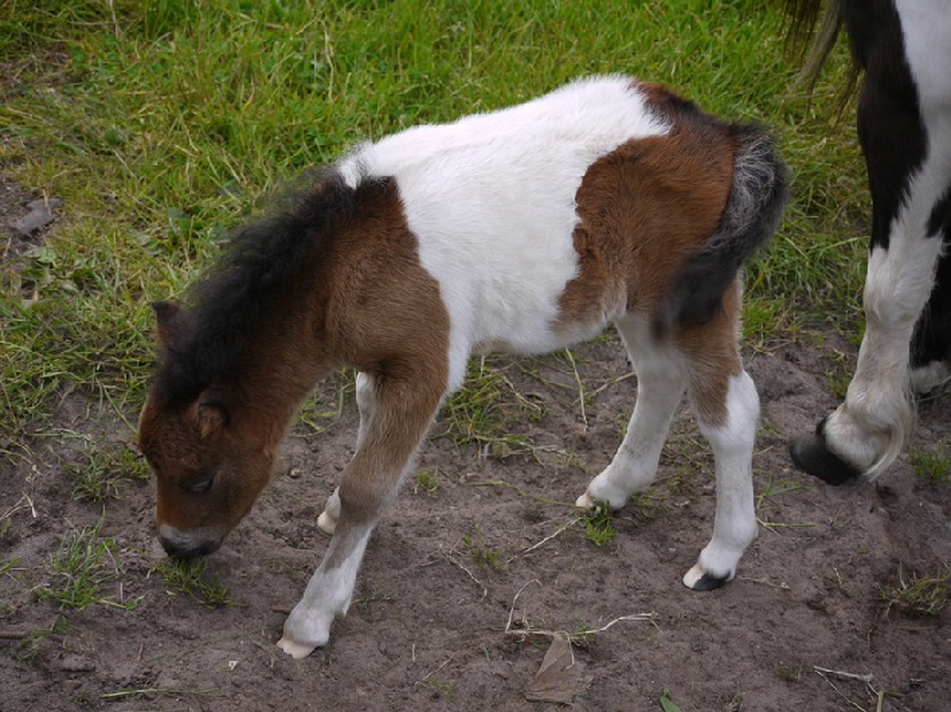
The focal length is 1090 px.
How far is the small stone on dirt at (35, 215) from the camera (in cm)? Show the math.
Edges: (53, 198), (20, 236)
Physical size ≈ 21.5 cm
Size in pixels = √((53 − 20)² + (236 − 198)²) = 50 px
Distance from the camera = focal length × physical size ÷ size in pixels = 1090 × 21.5 ÷ 50 = 468.7 cm
